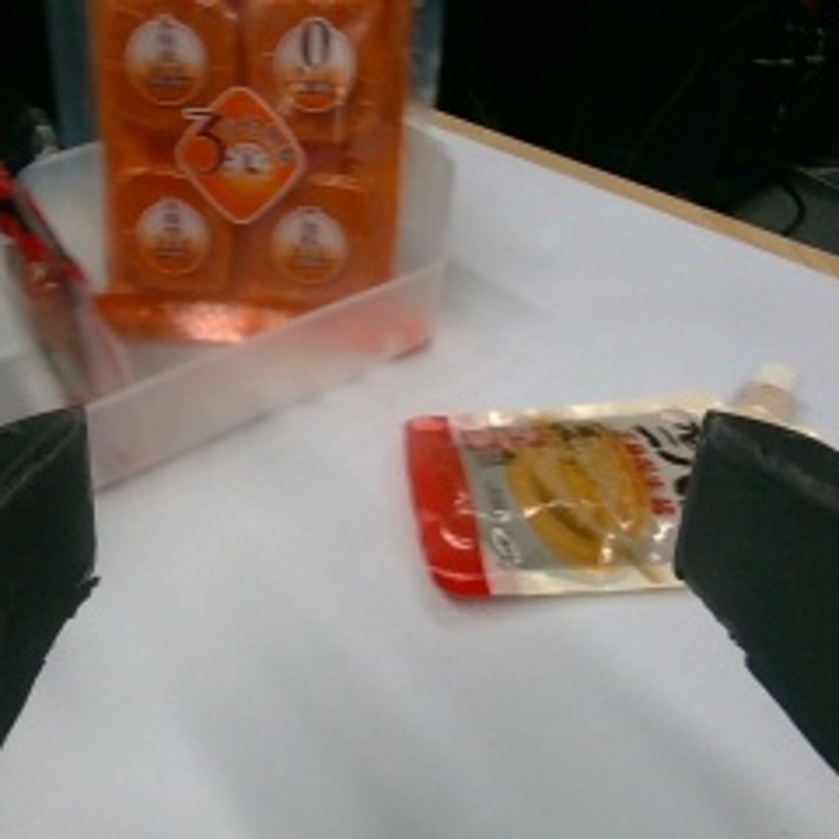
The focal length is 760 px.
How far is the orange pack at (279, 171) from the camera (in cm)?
36.7
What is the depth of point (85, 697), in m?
0.254
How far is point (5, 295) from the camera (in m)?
0.387
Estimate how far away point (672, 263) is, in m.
0.413
